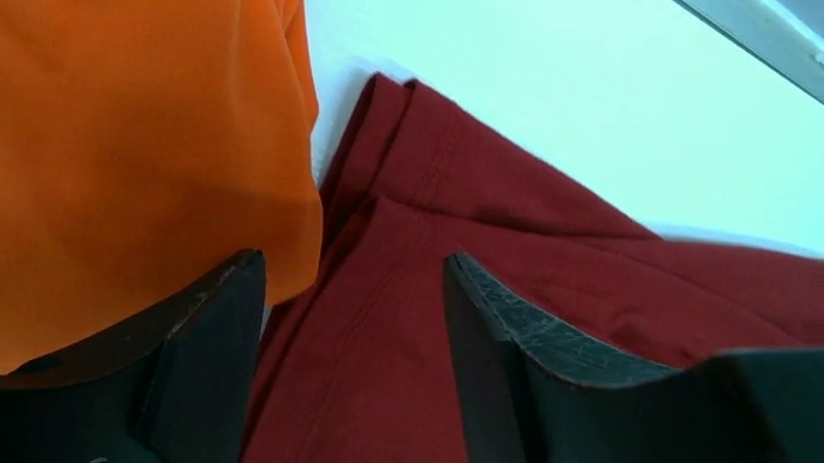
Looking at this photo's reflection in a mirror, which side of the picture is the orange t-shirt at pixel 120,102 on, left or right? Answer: right
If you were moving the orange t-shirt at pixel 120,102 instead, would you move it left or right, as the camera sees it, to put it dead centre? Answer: right
